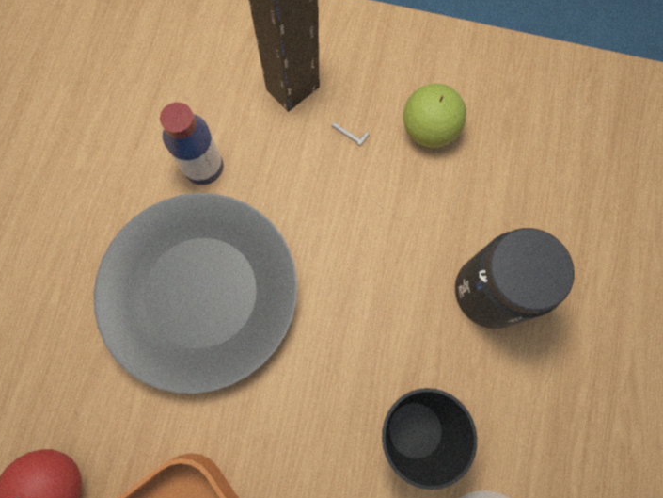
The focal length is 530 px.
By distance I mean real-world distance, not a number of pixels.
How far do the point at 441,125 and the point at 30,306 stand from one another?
460 millimetres

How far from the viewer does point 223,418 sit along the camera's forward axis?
1.712ft

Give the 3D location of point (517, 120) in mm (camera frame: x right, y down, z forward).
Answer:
(213, -147, 606)

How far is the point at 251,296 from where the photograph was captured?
1.797 ft

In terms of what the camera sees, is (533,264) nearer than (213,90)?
Yes

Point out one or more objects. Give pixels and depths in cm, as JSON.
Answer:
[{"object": "hex key", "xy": [350, 135], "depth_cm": 59.2}, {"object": "jar", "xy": [514, 279], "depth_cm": 44.1}, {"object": "cup", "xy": [429, 439], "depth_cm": 51.6}, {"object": "bottle", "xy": [191, 144], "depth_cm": 49.8}]

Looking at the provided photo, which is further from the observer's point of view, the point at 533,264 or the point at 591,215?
the point at 591,215

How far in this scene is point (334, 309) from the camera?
1.803ft

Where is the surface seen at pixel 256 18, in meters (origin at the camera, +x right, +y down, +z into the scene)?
(-0.069, -0.210, 0.482)

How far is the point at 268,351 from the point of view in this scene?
515mm

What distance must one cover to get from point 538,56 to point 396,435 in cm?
46.0

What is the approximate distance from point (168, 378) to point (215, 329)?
65 mm

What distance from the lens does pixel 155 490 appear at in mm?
502

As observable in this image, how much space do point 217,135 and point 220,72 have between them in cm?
7.9

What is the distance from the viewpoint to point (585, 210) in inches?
22.84

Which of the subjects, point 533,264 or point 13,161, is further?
point 13,161

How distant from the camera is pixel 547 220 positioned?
57.7 cm

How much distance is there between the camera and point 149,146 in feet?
1.940
